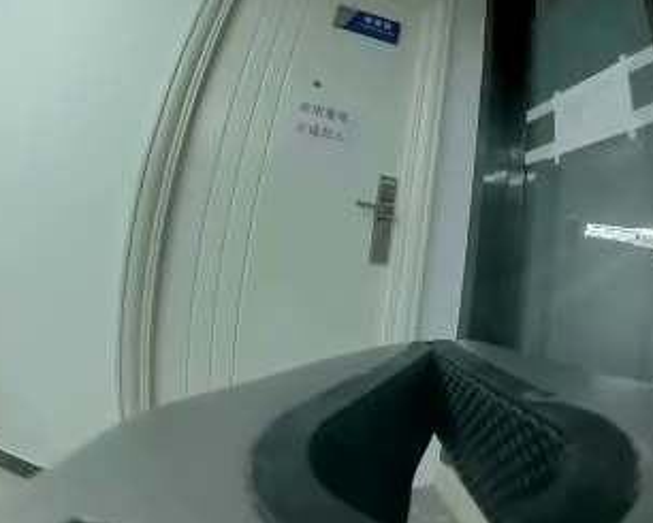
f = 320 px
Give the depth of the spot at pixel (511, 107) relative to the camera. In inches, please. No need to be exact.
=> Around 41 inches
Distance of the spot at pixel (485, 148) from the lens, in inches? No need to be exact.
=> Around 43 inches
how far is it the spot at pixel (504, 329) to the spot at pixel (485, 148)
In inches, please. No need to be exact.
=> Around 29 inches
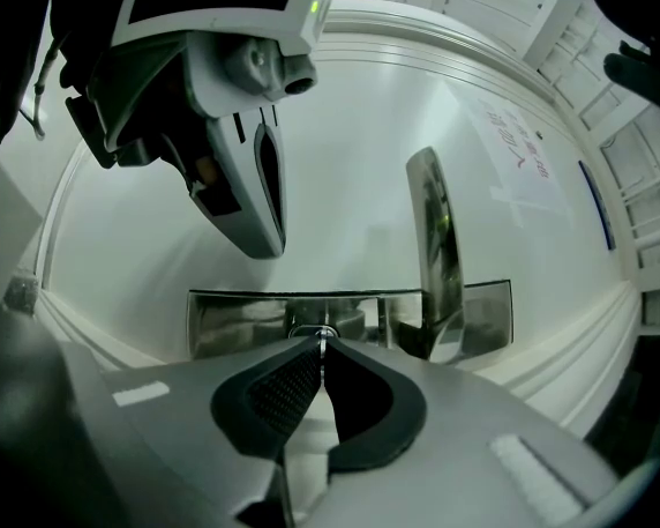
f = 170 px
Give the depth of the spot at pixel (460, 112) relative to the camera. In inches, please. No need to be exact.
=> Around 7 inches
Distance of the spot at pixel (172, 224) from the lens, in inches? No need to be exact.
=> Around 6 inches
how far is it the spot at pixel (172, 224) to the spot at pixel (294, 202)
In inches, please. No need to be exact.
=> Around 6 inches
